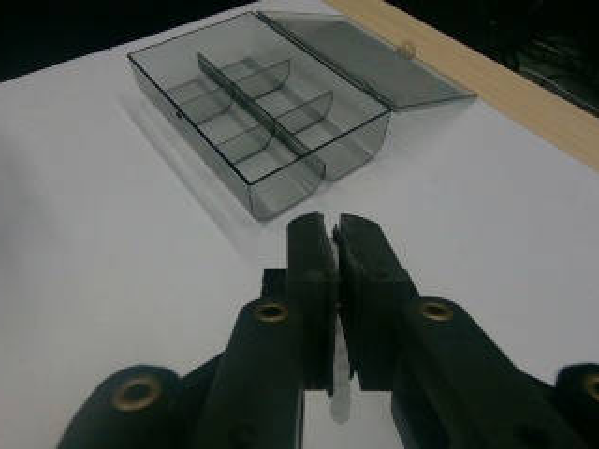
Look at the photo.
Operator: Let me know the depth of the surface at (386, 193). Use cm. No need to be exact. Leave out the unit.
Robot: 30
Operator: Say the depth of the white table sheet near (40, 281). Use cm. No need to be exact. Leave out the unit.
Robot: 25
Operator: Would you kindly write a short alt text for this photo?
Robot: Black gripper facing an open transparent compartment box on a white surface.
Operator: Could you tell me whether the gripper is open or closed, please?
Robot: Closed, or very nearly so.
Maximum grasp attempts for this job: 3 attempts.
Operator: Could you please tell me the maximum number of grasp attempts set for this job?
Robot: 3 attempts
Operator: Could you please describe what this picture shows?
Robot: A dark robotic gripper points across a white surface towards a clear, smoky-grey plastic box with several compartments and an open lid.
